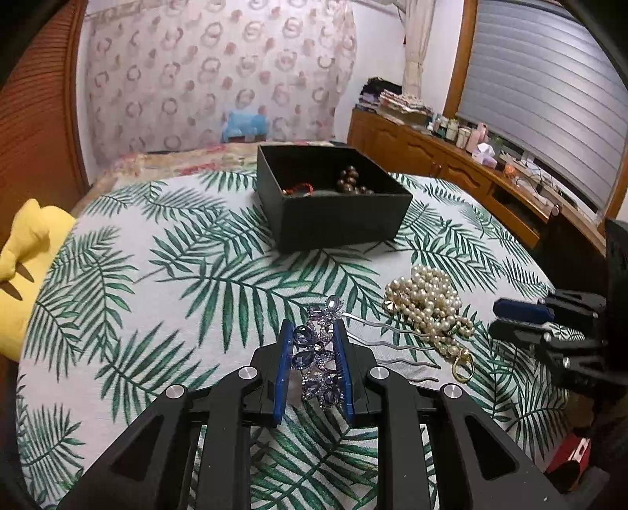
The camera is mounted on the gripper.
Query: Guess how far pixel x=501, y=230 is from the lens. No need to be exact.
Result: 0.33 metres
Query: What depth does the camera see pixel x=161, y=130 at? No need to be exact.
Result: 1.44 metres
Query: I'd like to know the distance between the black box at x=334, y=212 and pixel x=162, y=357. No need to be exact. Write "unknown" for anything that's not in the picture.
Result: 0.17 metres
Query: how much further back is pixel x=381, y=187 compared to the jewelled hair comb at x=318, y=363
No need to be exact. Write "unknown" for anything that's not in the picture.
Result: 0.13 metres
